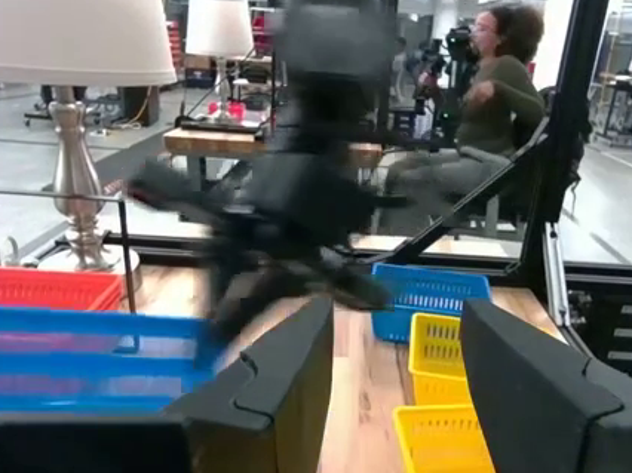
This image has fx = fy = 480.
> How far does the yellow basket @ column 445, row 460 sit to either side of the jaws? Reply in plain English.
Lining my fingers up with the yellow basket @ column 445, row 460 takes a sideways move of 0.062 meters right.
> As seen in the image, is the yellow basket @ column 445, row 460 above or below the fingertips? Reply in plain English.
The yellow basket @ column 445, row 460 appears below the fingertips in the image.
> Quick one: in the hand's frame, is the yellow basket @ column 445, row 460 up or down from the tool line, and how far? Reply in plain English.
In the tool frame, the up-or-down offset from the tool line to the yellow basket @ column 445, row 460 is 0.272 meters down.
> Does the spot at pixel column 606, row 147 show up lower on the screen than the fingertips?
No.
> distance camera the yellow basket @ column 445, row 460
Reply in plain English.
In camera coordinates, the yellow basket @ column 445, row 460 has a depth of 0.420 meters.
